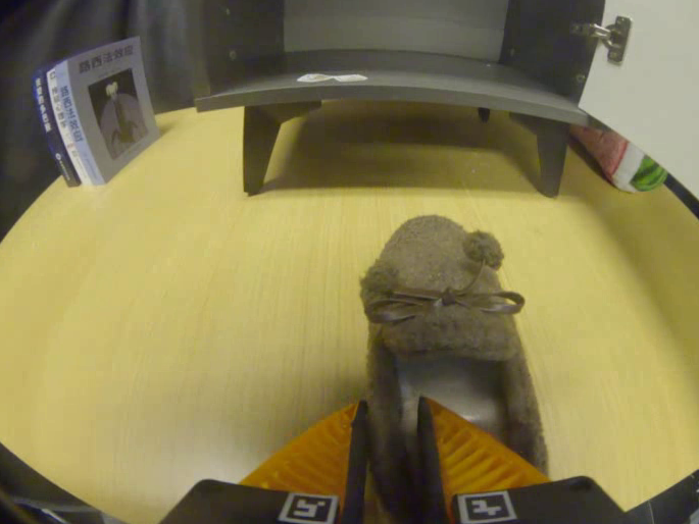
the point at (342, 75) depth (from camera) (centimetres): 26
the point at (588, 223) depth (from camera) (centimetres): 32
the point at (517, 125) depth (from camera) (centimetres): 52
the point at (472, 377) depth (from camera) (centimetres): 14
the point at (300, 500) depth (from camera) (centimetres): 7
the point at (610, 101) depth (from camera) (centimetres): 19
